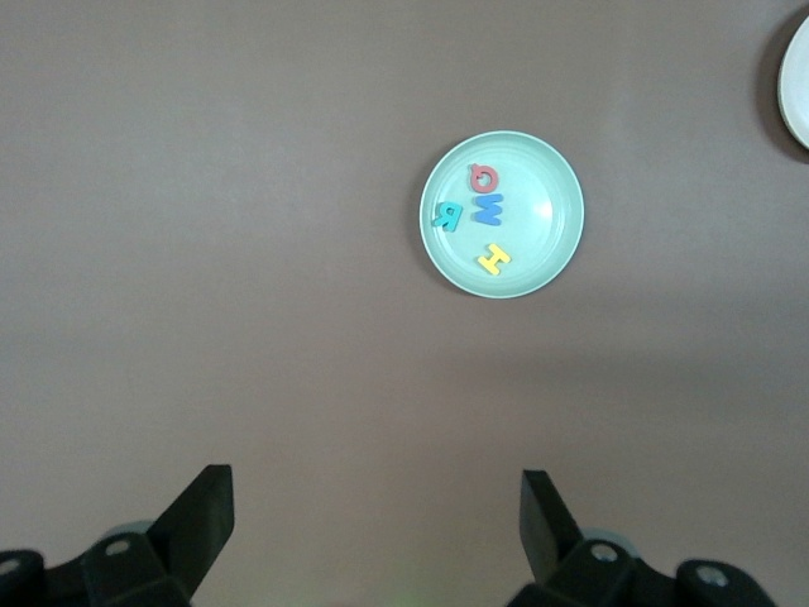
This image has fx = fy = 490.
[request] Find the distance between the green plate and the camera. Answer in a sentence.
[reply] In camera coordinates, the green plate has a depth of 61.1cm.
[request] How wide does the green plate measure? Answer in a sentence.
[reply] The green plate has a width of 19.9cm.
